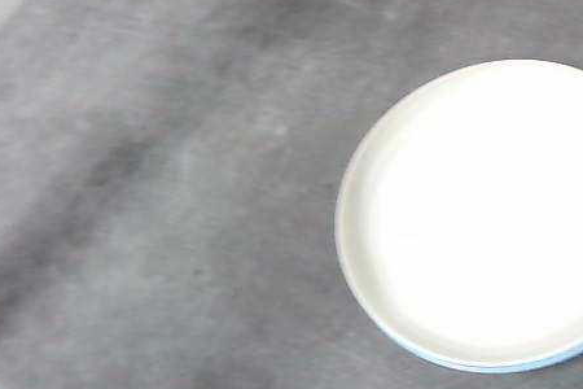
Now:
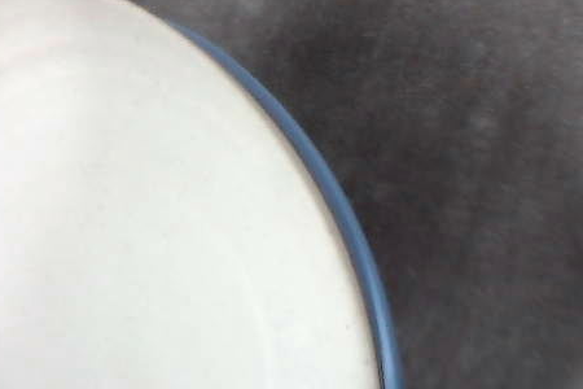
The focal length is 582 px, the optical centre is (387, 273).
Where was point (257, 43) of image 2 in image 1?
[388, 31]
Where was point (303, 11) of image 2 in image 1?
[416, 20]
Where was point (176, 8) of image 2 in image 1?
[345, 13]
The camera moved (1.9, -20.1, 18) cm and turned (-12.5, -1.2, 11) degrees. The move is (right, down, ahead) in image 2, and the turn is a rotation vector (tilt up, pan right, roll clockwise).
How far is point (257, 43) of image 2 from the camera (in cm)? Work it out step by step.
Match in image 1: (388, 31)
Lens distortion: small
Corrected for the turn = (388, 31) rotated by (12.5, 1.2, -11) degrees = (336, -131)
Disparity in y = -131 - 43 = -174 px
Pixels from centre = -131 - 273 = -404 px
Depth = (focal length × move down - pixels from centre × move ahead) / disparity = (582 × (-20.1) - (-404) × 18) / (-174) = (-11698.2 - (-7272)) / (-174) = -4426.2 / (-174) = 25.4 cm
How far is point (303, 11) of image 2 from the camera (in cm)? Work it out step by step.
Match in image 1: (416, 20)
Lens distortion: small
Corrected for the turn = (416, 20) rotated by (12.5, 1.2, -11) degrees = (364, -151)
Disparity in y = -151 - 11 = -162 px
Pixels from centre = -151 - 273 = -424 px
Depth = (focal length × move down - pixels from centre × move ahead) / disparity = (582 × (-20.1) - (-424) × 18) / (-162) = (-11698.2 - (-7632)) / (-162) = -4066.2 / (-162) = 25.1 cm
